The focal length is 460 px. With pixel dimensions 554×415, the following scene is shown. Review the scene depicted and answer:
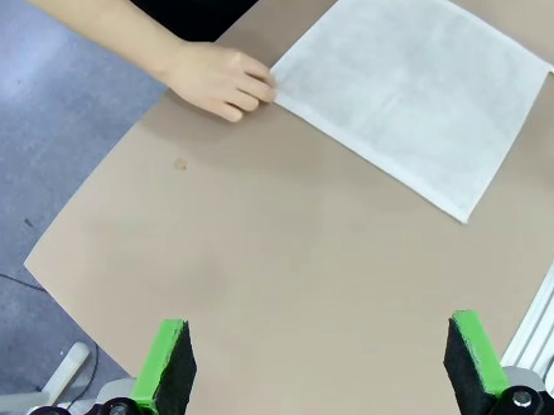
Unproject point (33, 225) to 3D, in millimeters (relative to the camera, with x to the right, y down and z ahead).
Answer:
(-933, 69, 1581)

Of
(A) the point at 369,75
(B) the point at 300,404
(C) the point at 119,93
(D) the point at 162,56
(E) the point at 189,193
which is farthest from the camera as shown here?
(C) the point at 119,93

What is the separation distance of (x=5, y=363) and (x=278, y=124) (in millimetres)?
1465

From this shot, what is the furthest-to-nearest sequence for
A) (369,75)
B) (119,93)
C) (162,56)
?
(119,93) > (369,75) > (162,56)

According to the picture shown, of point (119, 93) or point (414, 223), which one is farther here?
point (119, 93)

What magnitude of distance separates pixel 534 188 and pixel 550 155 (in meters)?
0.067

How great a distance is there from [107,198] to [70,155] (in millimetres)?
1198

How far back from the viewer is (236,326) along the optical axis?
555 millimetres

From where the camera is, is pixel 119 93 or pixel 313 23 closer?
pixel 313 23

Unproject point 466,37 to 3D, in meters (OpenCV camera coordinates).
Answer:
(0.306, -0.281, 0.668)

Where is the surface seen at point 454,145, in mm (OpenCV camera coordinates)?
(251, -88, 610)

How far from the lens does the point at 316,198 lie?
599mm

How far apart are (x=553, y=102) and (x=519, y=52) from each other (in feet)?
0.344

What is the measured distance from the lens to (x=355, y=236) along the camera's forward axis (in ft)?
1.906

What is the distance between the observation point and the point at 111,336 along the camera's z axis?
1.838 ft

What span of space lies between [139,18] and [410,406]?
60.1 centimetres

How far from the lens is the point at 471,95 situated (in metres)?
0.635

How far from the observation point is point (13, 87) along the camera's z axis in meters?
1.793

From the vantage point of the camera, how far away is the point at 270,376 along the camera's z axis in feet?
1.753

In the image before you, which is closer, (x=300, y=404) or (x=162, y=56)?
(x=300, y=404)

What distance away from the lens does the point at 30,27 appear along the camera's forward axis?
1.900 metres

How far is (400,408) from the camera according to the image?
0.510 m

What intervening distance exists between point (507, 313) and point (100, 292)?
0.541 meters
